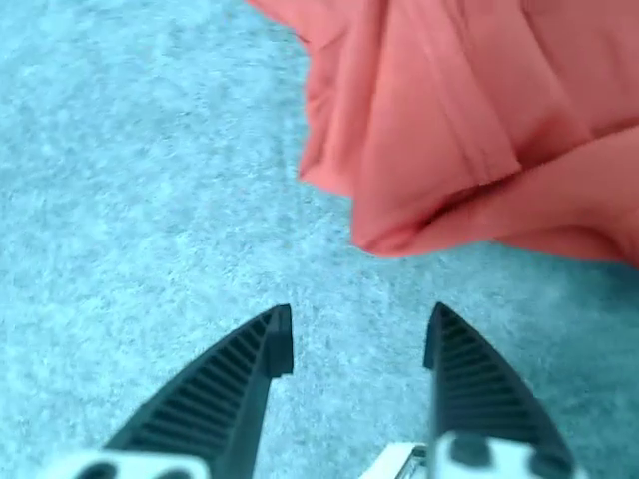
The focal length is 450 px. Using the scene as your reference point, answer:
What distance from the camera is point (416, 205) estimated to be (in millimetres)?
194

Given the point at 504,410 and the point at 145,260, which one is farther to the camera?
the point at 145,260

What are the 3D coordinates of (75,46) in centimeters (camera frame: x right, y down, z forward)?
(-13.6, -10.9, 25.3)

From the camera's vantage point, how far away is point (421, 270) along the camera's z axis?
8.83 inches

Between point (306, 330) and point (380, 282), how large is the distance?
47mm

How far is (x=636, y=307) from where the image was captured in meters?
0.208

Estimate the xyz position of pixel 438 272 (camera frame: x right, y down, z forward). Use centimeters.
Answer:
(6.0, 1.6, 22.3)

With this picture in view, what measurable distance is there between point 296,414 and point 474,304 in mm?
109

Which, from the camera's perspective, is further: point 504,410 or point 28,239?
point 28,239

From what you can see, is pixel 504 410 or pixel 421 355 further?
pixel 421 355

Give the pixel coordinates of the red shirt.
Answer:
(469, 131)

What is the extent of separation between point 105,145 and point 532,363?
0.252m

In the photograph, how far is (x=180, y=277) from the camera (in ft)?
0.816

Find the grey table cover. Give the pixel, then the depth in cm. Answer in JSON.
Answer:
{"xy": [121, 200], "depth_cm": 25.3}

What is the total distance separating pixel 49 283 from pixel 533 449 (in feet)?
0.886

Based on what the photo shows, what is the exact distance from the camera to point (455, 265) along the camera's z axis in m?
0.222

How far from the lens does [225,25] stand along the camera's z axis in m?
0.236

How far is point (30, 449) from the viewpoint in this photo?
27.1 cm

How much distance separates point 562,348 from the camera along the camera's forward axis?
0.215 meters
